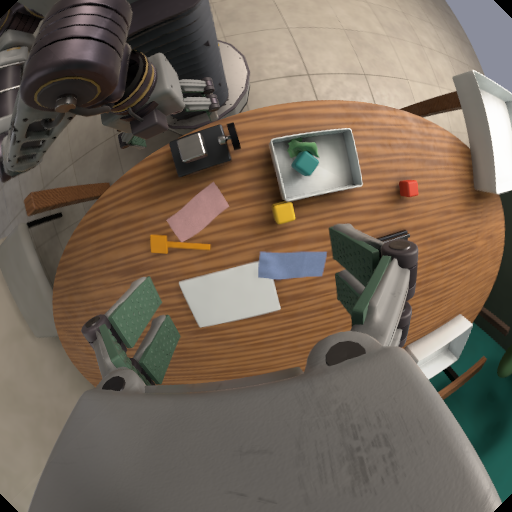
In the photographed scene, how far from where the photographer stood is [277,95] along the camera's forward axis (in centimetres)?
103.3

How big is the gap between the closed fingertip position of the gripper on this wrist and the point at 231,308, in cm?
53.8

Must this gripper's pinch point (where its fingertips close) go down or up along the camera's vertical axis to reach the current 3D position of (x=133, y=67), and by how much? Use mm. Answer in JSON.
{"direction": "up", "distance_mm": 208}

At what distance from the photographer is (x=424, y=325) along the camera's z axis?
0.75 metres

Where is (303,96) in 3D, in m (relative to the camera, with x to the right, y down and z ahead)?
(0.299, -1.002, 1.036)

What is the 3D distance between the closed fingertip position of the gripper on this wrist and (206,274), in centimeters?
50.3

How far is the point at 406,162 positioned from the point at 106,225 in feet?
3.20

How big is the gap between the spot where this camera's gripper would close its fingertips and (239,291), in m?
0.50

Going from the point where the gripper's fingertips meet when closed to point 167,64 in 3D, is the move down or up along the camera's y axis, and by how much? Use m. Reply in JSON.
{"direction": "up", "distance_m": 0.213}

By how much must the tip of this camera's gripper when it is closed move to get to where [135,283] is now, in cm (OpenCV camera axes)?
(-6.6, -0.4, -1.6)

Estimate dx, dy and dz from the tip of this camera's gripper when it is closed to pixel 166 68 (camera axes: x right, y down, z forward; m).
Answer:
(-0.080, -0.201, 0.005)

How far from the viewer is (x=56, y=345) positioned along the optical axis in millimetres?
1289

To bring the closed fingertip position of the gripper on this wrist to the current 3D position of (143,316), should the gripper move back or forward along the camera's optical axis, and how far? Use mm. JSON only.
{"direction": "back", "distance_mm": 24}

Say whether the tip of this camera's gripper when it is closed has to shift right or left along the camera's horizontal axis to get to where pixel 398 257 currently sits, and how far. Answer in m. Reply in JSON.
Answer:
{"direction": "right", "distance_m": 0.057}

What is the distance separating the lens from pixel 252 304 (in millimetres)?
639

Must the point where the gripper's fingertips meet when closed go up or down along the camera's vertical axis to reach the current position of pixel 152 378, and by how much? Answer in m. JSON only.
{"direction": "down", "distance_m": 0.048}

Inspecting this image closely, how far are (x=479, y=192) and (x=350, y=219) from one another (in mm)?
769

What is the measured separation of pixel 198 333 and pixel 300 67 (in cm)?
159.5

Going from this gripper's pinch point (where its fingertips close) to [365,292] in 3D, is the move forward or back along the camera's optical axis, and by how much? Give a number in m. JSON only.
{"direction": "back", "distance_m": 0.075}

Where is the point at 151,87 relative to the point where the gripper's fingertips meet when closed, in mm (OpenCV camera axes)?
(-89, -173, 4)
